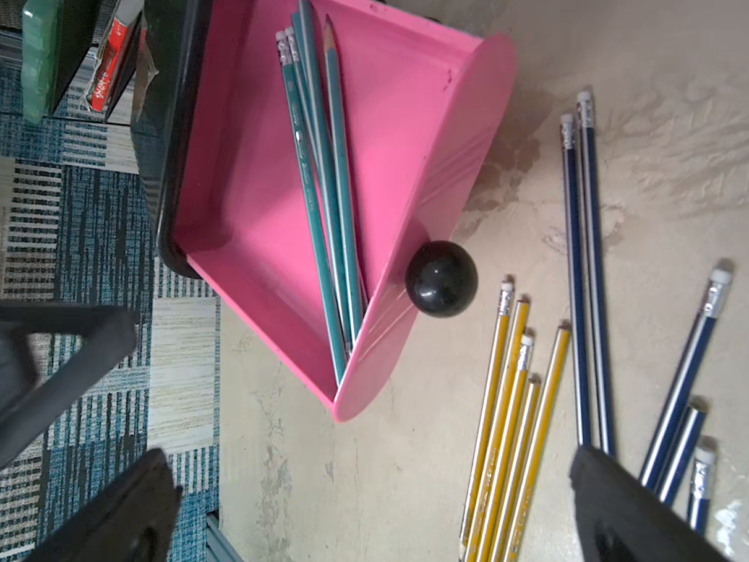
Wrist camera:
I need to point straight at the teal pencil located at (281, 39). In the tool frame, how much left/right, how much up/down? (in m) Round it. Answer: left by 0.05 metres; up by 0.08 metres
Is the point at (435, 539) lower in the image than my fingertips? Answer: yes
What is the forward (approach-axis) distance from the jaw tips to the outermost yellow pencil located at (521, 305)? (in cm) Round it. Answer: 15 centimetres
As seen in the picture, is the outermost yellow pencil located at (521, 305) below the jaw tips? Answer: no
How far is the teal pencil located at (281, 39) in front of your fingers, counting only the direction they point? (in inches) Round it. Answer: 8 inches
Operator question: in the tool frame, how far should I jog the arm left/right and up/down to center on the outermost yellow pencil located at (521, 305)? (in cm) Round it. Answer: right by 9 centimetres; down by 6 centimetres
